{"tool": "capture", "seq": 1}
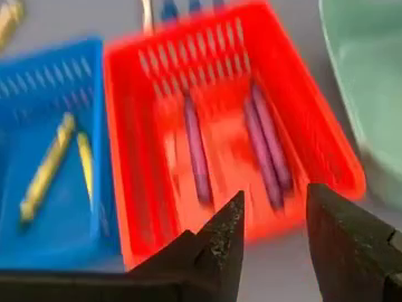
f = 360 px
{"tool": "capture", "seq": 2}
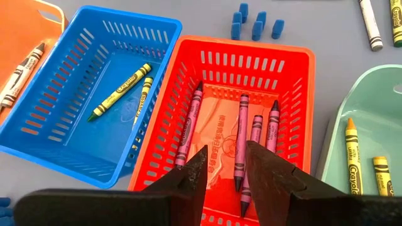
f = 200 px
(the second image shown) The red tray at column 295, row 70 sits seventeen centimetres from the camera.
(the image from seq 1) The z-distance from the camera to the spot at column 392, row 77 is twenty-four centimetres.
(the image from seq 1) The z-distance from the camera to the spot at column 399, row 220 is nineteen centimetres.
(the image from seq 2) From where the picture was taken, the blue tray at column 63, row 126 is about twenty-one centimetres away.
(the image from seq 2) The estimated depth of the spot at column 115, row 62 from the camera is twenty-four centimetres.
